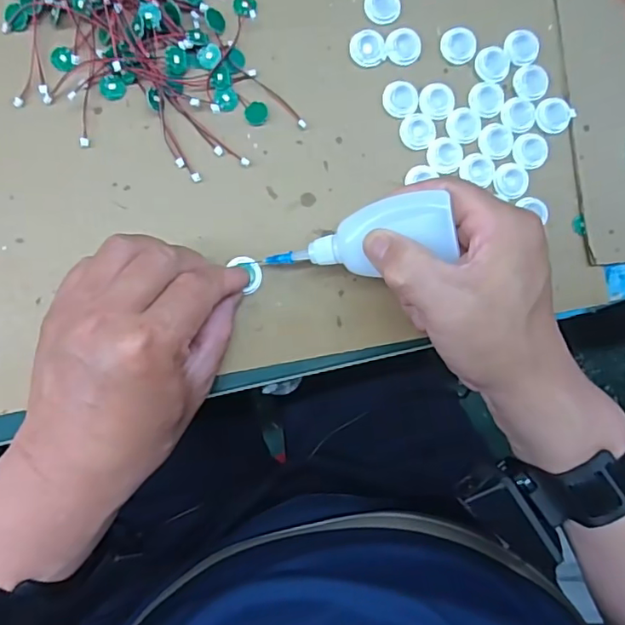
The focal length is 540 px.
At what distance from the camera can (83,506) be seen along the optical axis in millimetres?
268

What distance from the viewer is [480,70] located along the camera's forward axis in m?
0.349

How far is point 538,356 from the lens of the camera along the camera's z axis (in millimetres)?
268

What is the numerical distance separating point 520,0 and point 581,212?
0.481 ft

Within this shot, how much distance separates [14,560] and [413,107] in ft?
1.108

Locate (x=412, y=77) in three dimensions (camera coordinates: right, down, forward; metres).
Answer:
(0.065, -0.152, 0.347)

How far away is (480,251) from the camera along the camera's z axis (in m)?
0.269

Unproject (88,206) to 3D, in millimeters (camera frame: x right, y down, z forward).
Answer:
(-136, -64, 325)

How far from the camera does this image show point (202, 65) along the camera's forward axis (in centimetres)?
33.2

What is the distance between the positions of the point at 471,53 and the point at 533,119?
5.9 centimetres

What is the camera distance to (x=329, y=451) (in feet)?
1.554

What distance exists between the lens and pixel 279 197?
0.338 meters

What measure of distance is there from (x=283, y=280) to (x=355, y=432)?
0.643ft

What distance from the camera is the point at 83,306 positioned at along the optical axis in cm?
26.2

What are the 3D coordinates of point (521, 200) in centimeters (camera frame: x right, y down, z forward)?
(13.7, -7.3, 35.1)

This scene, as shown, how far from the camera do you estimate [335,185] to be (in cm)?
34.2

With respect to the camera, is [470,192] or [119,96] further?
[119,96]

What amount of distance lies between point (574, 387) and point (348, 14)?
0.265 meters

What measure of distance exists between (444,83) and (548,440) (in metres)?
0.230

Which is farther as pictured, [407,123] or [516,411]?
[407,123]
